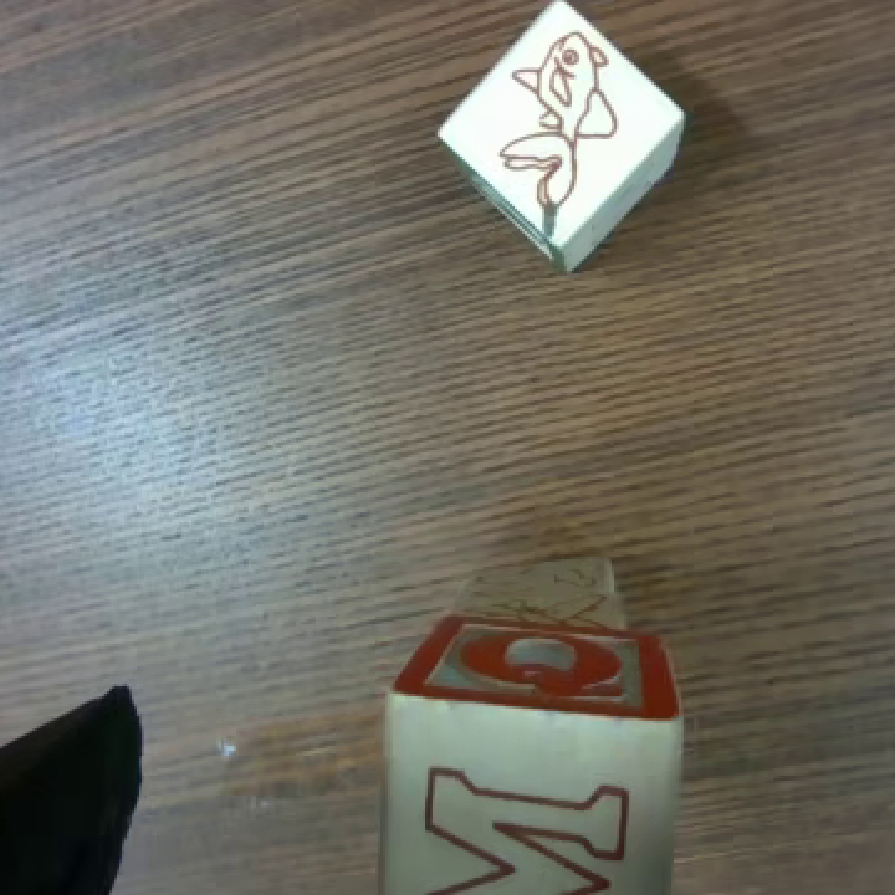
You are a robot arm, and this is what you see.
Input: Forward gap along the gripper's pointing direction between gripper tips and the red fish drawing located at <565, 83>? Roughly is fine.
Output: 8 cm
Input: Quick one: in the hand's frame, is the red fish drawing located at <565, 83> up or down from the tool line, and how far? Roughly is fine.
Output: 7 cm up
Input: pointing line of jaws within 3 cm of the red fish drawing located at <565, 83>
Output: No
